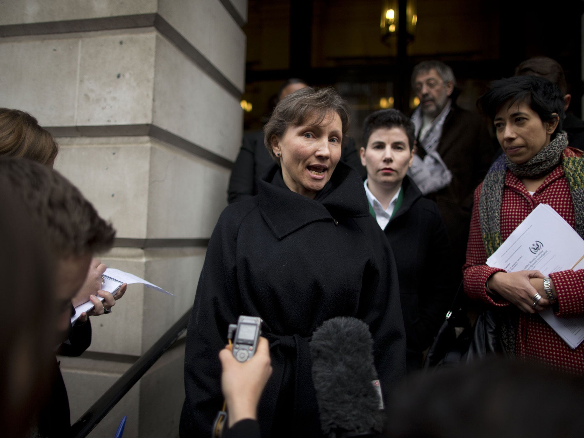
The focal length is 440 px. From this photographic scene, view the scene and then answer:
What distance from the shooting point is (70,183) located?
1.09 m

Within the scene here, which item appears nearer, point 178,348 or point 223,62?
point 178,348

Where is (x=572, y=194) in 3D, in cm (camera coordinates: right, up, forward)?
(140, 12, 219)

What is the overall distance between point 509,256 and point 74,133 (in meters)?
2.86

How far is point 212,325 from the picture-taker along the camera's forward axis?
1824 mm

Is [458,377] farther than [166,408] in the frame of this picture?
No

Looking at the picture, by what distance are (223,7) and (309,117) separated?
2.50 m

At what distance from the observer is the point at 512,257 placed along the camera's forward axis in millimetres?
2269

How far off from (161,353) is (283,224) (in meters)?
1.23

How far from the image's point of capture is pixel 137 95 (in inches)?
115

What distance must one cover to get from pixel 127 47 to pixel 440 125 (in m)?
2.53

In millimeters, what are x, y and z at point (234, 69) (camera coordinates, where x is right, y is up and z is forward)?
(-554, 1453, 4255)

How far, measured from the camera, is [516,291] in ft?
7.00

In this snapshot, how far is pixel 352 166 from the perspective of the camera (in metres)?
3.70

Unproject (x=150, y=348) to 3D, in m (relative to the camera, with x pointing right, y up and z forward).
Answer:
(-0.91, -0.83, 2.82)

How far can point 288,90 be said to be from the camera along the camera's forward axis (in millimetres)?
3909

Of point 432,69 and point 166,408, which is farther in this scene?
point 432,69

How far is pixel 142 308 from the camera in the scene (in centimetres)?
281

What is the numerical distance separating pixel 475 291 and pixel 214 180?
2349 mm

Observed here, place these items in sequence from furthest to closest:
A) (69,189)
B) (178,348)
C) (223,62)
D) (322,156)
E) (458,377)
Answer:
(223,62), (178,348), (322,156), (69,189), (458,377)

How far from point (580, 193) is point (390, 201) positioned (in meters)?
1.14

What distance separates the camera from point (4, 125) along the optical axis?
5.58 feet

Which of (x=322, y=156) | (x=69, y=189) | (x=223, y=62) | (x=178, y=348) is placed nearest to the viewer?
(x=69, y=189)
